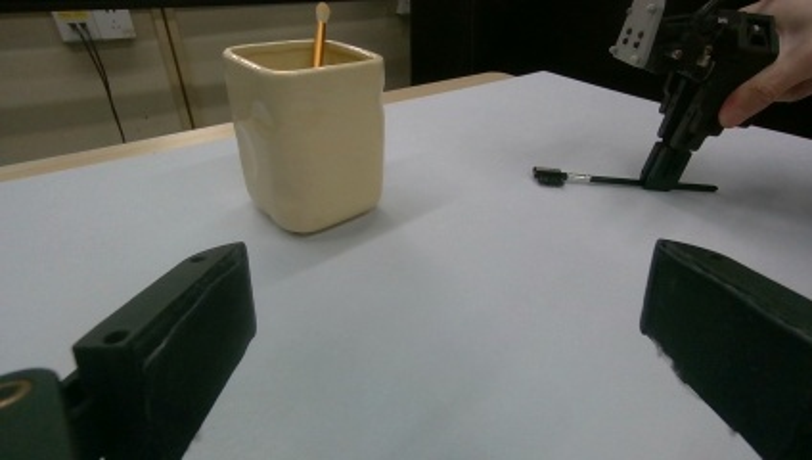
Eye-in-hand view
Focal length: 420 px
(1) Tell me how long the cream square cup is, end to end.
A) 0.284m
B) 0.137m
Solution: B
(2) Looking at the picture, what's the actual width of the cream square cup?
A) 0.048m
B) 0.096m
C) 0.024m
D) 0.193m
Solution: B
